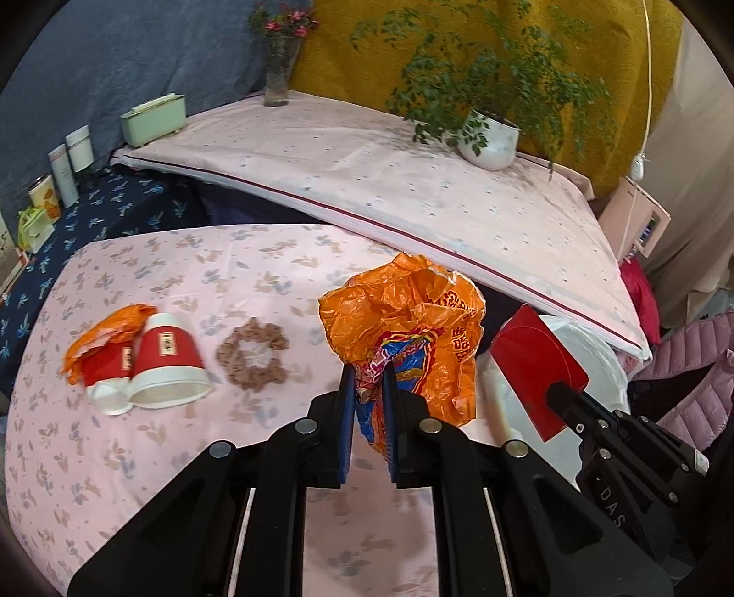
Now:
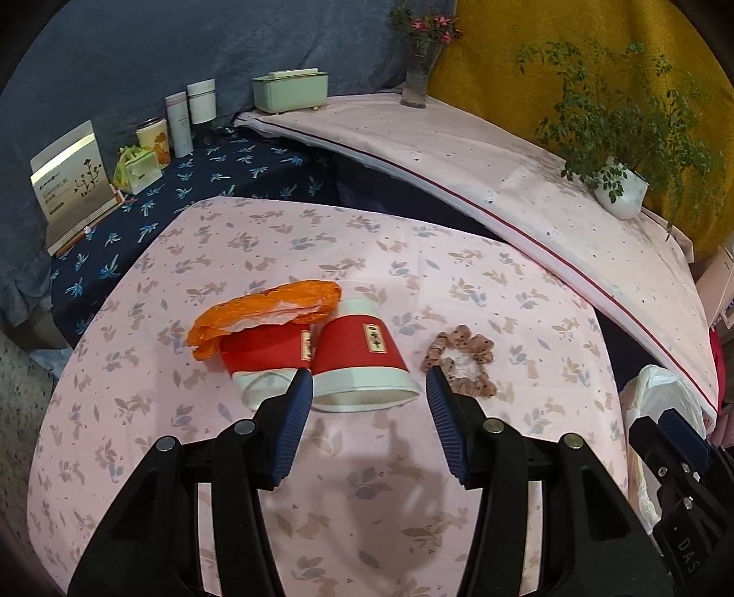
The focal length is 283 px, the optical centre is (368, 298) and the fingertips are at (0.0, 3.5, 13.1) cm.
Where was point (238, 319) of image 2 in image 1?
[79, 347]
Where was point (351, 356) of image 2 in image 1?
[148, 361]
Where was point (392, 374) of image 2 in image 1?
[177, 371]
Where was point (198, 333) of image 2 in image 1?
[66, 364]
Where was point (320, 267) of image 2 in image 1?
[151, 290]
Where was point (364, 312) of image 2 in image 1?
[163, 323]
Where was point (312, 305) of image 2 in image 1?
[120, 326]
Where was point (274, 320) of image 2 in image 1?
[98, 344]
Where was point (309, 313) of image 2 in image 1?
[118, 333]
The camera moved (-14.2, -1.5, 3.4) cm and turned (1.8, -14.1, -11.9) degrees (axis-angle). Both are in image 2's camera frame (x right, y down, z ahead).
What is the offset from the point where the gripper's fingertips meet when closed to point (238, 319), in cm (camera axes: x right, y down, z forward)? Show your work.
Same point in image 1: (79, 347)
Lens distortion: too large to triangulate
Depth by eye ≈ 18.7 cm
Right of the camera ≈ -9.2 cm
Down from the camera ≈ 1.5 cm
From the fingertips = (right, down, depth) - fingertips = (-9.2, 1.5, 18.7) - (0.0, 3.5, 13.1) = (-9.2, -2.0, 5.6) cm
Between the fingers? no
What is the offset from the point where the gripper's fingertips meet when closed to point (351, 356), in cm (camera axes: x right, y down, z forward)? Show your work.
Same point in image 1: (148, 361)
Lens distortion: too large to triangulate
Depth by eye ≈ 20.3 cm
Right of the camera = (x - centre x) · depth / focal length = (351 - 368) · 20.3 / 283 = -1.2 cm
Down from the camera = (y - centre y) · depth / focal length = (356 - 298) · 20.3 / 283 = 4.2 cm
From the fingertips = (right, down, depth) - fingertips = (-1.2, 4.2, 20.3) - (0.0, 3.5, 13.1) = (-1.2, 0.7, 7.2) cm
Between the fingers? no
